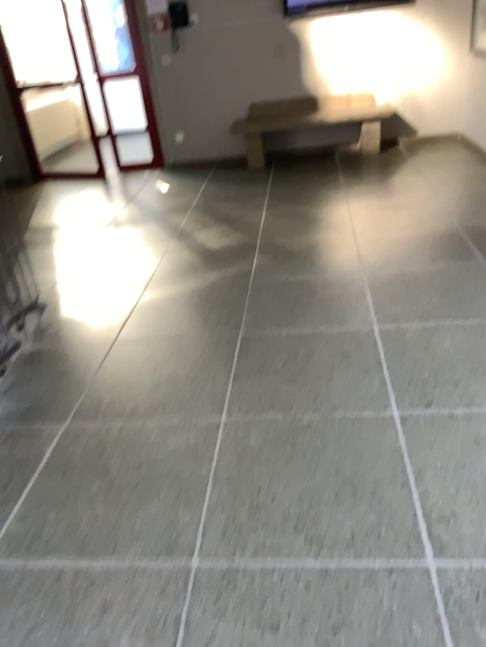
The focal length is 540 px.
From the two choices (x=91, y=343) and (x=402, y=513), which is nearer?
(x=402, y=513)

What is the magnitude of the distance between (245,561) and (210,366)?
111 centimetres

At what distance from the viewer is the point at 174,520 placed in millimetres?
1791

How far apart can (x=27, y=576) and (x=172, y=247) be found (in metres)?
2.81

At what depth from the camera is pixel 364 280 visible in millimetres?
3209

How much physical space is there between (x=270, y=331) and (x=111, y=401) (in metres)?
0.89

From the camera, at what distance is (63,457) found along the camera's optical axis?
2139 millimetres

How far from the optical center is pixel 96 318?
319 cm

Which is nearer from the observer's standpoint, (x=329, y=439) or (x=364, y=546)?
(x=364, y=546)

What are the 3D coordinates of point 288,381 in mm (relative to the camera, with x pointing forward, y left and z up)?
(2406, -199, -269)

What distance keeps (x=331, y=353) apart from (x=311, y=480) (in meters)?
0.81

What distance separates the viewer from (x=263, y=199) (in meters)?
4.97

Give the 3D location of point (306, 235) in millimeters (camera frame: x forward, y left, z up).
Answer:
(4012, -465, 646)

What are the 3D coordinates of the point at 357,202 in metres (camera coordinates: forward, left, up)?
(4.55, -0.96, 1.01)

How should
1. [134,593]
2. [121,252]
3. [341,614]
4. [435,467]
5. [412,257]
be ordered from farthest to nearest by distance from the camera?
[121,252], [412,257], [435,467], [134,593], [341,614]

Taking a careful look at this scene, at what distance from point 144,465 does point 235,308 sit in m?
1.26

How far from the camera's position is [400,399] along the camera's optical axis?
220 cm

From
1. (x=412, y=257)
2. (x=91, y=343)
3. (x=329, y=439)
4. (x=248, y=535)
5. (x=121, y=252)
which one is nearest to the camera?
(x=248, y=535)

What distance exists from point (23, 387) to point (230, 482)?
128 cm

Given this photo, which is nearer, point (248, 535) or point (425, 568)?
point (425, 568)

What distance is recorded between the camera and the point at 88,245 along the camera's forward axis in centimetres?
438

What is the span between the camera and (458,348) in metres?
2.47

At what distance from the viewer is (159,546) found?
5.61 feet
